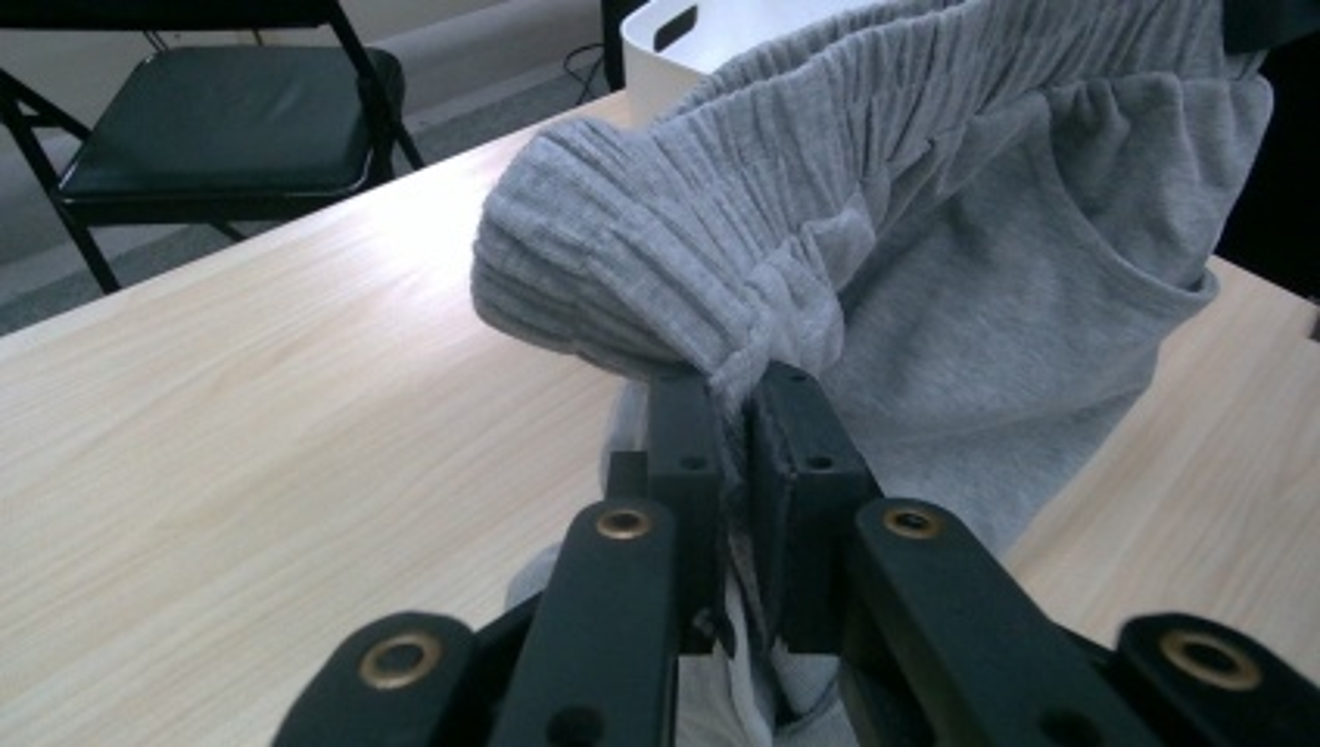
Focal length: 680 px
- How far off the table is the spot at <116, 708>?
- Around 0 millimetres.
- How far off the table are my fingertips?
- Around 210 millimetres.
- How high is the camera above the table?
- Around 300 millimetres.
